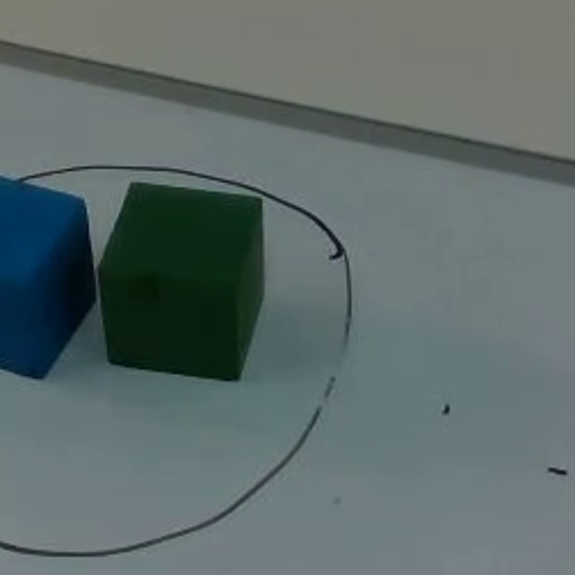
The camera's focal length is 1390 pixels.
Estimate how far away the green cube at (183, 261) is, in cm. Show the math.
True size ≈ 6.5 cm
Edges: (171, 371), (191, 189)
Apparent size = √((191 − 171)² + (371 − 189)²) = 183 px
Distance from the camera = focal length × true size / apparent size = 1390 × 6.5 / 183 = 49.4 cm
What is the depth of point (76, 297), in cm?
51.6
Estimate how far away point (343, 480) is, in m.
0.479
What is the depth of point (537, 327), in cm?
52.6
